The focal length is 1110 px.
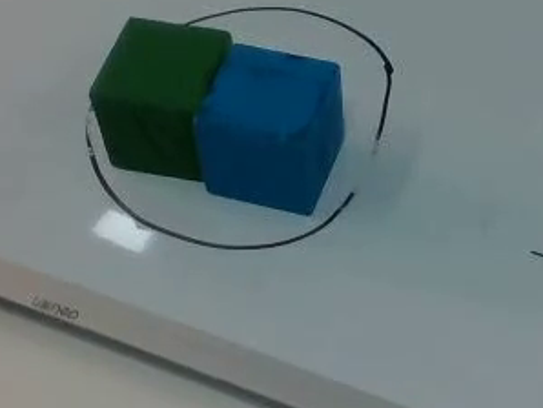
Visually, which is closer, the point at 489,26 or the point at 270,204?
the point at 270,204

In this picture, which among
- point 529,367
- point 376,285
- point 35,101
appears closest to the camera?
point 529,367

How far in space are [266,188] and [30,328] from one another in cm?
11.4

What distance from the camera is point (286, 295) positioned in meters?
0.466

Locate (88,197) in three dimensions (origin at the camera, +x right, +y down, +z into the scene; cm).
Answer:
(-8.2, -0.3, 51.1)

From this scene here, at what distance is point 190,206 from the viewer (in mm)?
501

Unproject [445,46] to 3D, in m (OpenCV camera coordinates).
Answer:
(0.088, -0.080, 0.557)

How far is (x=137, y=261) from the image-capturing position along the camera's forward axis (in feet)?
1.590

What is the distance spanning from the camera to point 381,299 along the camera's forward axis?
0.460m

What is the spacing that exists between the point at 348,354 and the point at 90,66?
0.217m

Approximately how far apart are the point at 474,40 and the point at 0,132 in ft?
0.777

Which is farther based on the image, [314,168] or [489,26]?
[489,26]

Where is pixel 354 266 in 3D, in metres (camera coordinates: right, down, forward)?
(0.035, 0.027, 0.472)

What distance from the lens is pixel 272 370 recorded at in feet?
1.453

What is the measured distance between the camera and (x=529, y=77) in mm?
538

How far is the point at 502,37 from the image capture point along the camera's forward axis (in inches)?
21.98

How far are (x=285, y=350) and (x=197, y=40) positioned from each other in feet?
0.479

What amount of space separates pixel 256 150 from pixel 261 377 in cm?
9.5

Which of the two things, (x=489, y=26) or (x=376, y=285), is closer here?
(x=376, y=285)

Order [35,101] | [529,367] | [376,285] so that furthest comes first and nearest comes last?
[35,101] > [376,285] > [529,367]

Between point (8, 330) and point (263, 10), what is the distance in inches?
8.65

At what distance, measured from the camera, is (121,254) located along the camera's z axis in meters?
0.488

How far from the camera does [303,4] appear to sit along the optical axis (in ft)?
1.924
